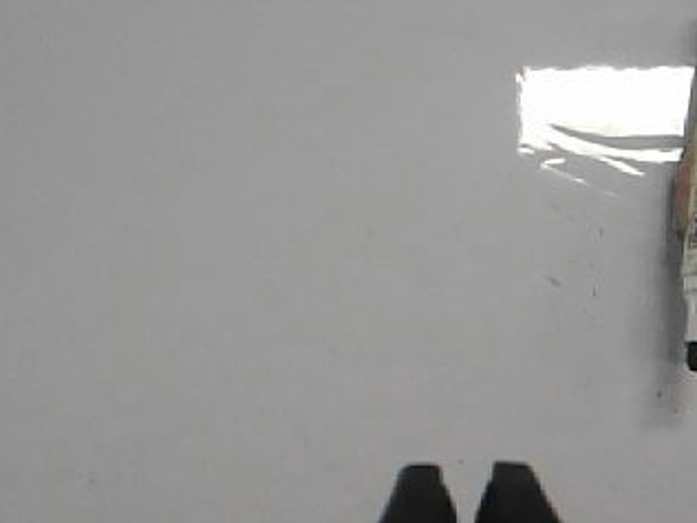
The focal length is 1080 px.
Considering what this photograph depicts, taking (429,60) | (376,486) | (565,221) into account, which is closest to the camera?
(376,486)

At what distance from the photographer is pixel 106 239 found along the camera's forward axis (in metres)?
0.34

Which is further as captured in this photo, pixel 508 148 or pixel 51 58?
pixel 51 58

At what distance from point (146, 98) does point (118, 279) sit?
0.06 m

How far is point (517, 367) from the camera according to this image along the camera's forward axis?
31.2 cm

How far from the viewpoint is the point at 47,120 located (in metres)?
0.35

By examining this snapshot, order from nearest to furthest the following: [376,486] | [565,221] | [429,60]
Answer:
[376,486] → [565,221] → [429,60]

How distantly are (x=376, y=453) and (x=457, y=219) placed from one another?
0.245 feet

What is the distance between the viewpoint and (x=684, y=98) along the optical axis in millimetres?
338

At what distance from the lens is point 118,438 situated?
0.32 m

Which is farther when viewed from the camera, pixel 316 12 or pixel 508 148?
pixel 316 12

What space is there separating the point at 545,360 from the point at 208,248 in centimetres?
10.7

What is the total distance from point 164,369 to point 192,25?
0.12m

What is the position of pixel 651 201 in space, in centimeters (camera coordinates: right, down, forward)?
(9.3, -1.8, 32.6)

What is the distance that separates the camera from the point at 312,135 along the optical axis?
1.131 ft

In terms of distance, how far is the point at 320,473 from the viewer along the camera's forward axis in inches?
12.11

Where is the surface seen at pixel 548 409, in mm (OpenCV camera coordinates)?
(57, 42, 307)

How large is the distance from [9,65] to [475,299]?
0.17 metres

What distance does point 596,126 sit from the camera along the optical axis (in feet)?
1.10

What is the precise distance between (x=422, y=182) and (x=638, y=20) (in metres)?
0.09

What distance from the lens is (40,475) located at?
0.32 m

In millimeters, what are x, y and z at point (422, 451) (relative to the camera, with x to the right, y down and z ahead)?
(21, 53, 307)

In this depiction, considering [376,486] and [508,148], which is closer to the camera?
[376,486]
